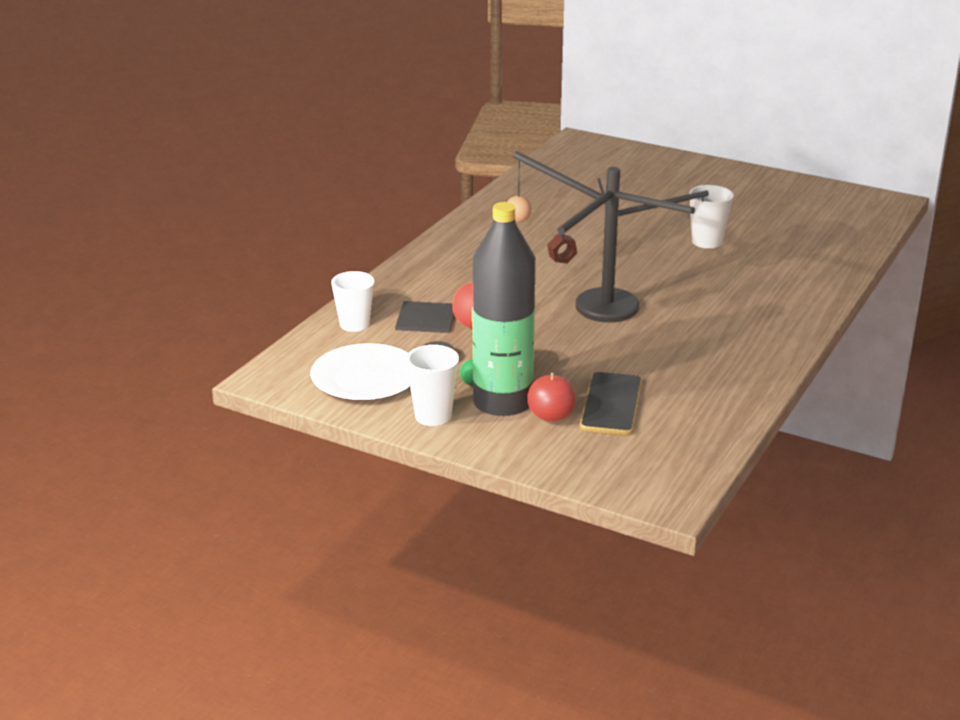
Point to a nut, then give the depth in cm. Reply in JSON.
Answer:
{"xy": [567, 253], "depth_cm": 221.6}

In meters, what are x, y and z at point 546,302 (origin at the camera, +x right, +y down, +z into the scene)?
(0.110, -0.095, 2.420)

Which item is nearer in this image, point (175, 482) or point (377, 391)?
point (377, 391)

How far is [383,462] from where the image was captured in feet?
10.105

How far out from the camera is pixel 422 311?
93.64 inches

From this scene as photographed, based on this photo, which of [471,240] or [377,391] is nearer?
[377,391]

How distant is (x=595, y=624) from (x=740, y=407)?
0.664 meters

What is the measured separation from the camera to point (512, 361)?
2074mm

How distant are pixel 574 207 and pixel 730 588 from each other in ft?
2.519

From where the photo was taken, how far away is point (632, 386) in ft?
7.131

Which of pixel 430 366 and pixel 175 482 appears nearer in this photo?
pixel 430 366

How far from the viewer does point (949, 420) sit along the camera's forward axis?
3.220m

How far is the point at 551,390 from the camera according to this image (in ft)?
6.790

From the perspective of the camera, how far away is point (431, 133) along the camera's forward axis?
4692 millimetres

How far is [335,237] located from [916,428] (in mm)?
1659

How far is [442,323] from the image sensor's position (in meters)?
2.344

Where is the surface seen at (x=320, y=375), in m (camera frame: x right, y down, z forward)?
(-0.239, 0.023, 2.194)

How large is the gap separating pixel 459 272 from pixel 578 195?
0.394m
